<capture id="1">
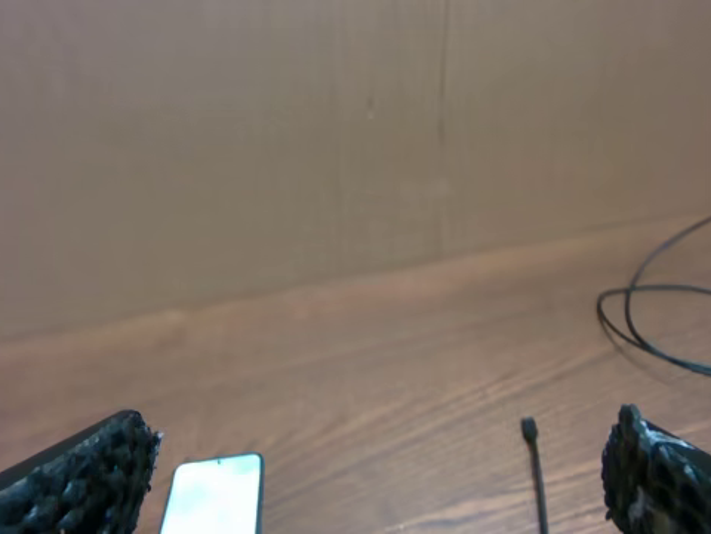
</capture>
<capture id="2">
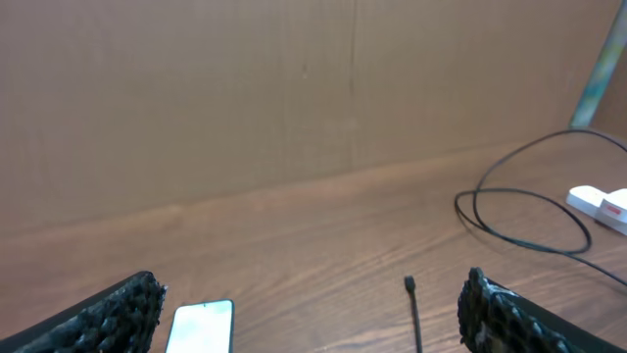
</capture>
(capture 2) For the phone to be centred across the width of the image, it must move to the right.
